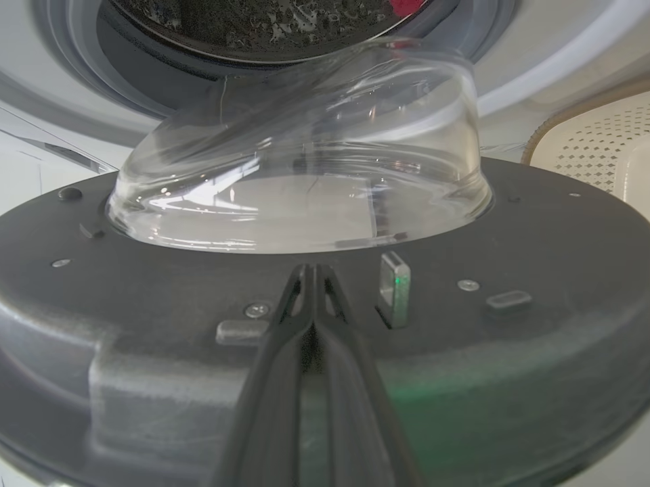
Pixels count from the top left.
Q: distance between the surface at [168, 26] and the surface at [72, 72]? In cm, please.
roughly 8.1 centimetres
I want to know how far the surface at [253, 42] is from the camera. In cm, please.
roughly 31.2 centimetres
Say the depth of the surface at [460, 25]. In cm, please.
roughly 29.2 centimetres
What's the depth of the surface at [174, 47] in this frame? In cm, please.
roughly 26.4 centimetres
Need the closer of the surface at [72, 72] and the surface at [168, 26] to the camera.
the surface at [72, 72]
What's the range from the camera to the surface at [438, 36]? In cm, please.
roughly 31.4 centimetres
